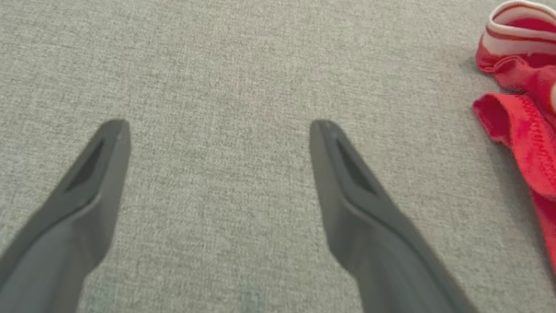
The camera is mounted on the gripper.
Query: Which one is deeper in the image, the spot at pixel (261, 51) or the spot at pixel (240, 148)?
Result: the spot at pixel (261, 51)
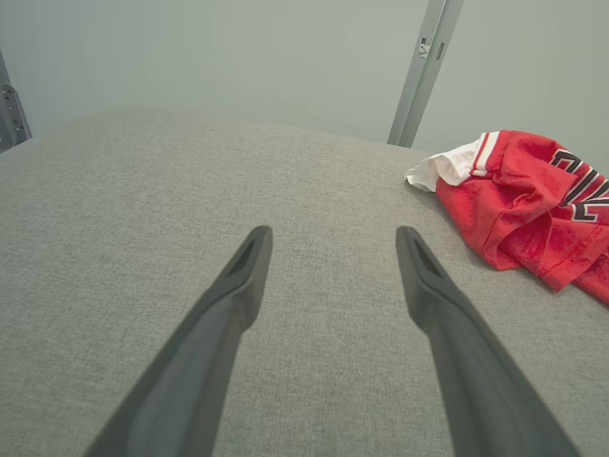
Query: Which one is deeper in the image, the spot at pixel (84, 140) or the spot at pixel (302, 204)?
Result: the spot at pixel (84, 140)
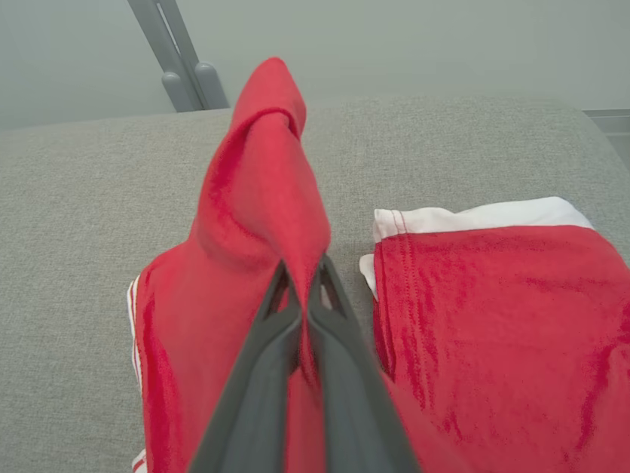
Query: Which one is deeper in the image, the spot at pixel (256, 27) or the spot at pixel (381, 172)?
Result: the spot at pixel (256, 27)
